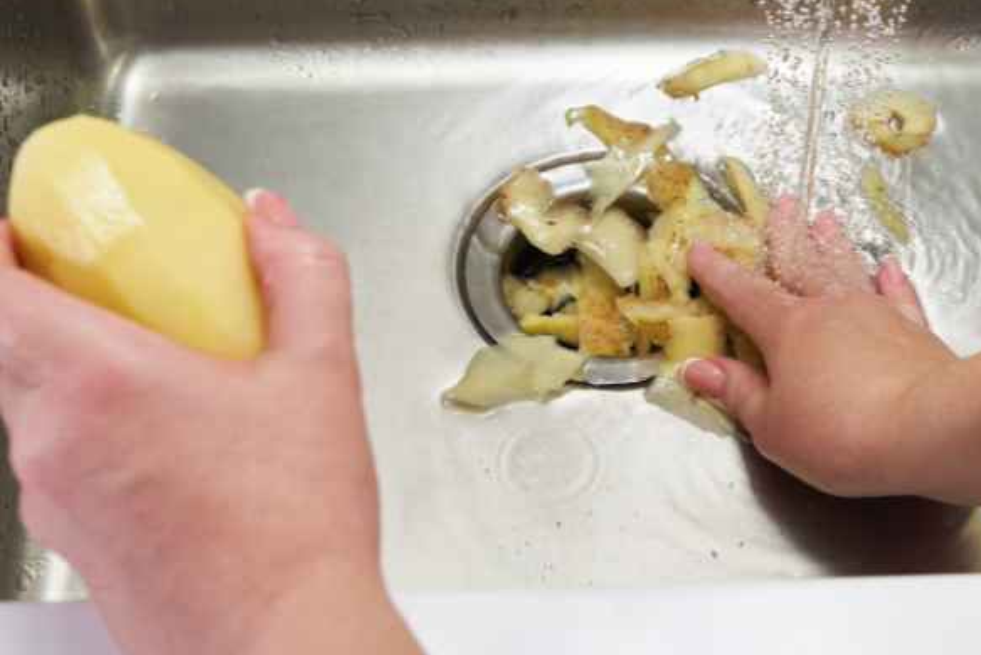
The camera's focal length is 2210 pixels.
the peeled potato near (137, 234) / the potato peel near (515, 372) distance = 0.314 meters
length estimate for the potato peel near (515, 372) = 0.059 meters
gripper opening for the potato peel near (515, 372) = 0.026 meters
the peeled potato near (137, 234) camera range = 0.638 meters
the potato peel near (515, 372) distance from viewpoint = 0.931 meters
